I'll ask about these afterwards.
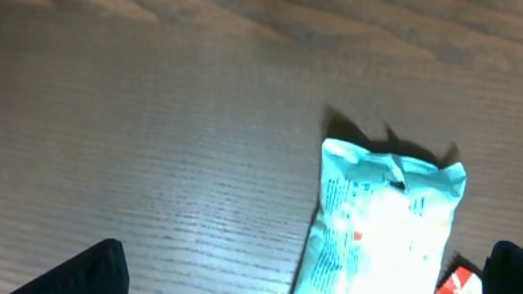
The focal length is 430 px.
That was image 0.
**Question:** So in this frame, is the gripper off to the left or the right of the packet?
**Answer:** Left

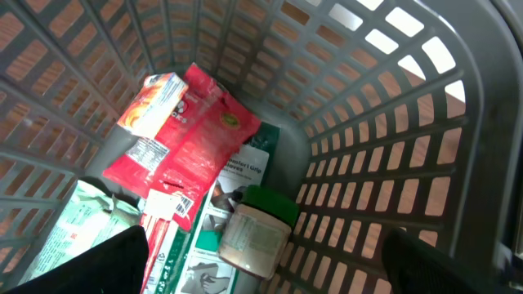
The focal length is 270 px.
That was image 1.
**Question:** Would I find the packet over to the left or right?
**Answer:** Left

